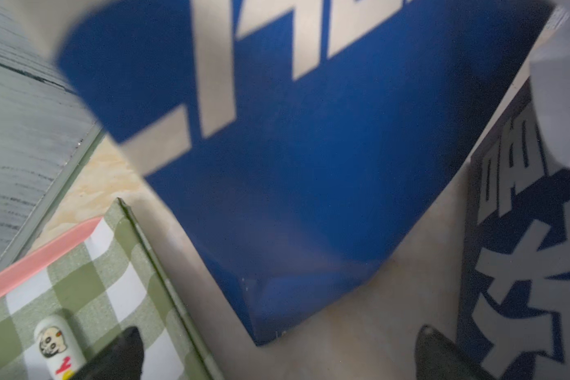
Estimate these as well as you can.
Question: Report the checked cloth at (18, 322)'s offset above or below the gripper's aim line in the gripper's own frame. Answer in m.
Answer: Down: 0.048m

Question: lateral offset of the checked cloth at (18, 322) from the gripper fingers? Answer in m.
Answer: Left: 0.143m

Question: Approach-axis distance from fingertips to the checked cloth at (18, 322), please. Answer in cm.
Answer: About 4.1cm

